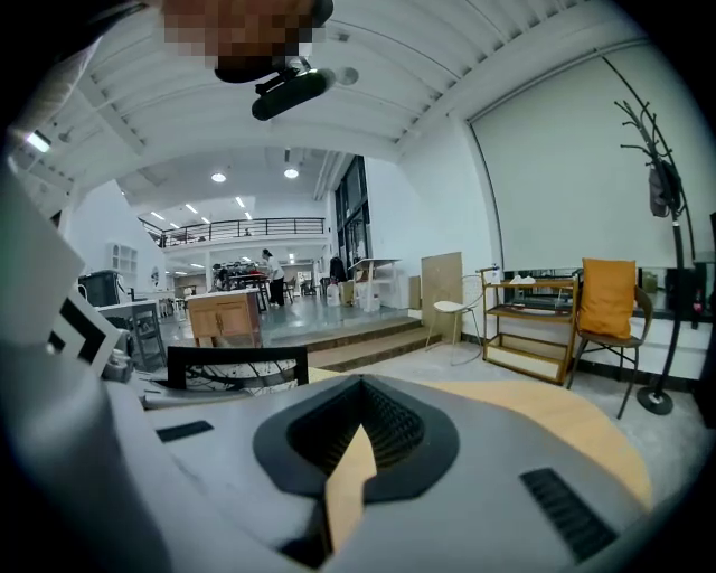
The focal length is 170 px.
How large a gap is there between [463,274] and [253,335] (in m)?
2.14

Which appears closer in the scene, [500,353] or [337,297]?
[500,353]

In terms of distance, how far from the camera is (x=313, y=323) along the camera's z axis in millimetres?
1975

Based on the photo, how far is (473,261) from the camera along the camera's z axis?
1497 millimetres

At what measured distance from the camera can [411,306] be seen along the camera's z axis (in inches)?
93.51

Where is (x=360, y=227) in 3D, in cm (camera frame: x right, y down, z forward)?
(-2.9, -181.9, 460.2)

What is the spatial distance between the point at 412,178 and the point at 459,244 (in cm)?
125.4

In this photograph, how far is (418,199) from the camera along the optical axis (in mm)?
2072

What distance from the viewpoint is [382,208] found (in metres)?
2.96

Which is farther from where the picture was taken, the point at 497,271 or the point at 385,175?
the point at 385,175

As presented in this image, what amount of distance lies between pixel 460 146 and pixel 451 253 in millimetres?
1209

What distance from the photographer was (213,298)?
1.18 meters

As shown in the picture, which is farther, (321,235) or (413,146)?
(321,235)

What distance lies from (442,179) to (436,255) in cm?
91.9

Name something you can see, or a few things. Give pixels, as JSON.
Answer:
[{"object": "coat stand", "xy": [677, 260]}, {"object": "orange-cushioned chair", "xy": [609, 299]}]

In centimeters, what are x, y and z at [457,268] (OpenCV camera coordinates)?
(103.3, -26.1, 168.9)

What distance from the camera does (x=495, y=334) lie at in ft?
4.19

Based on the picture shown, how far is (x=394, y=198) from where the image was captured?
2.56 metres
